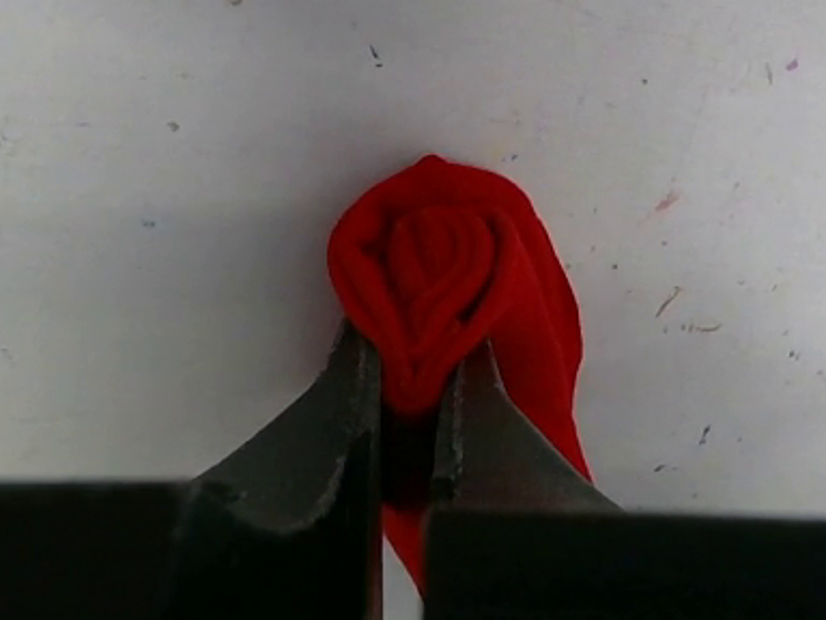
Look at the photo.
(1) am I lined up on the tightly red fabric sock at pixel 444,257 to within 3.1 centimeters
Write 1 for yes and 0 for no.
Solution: 1
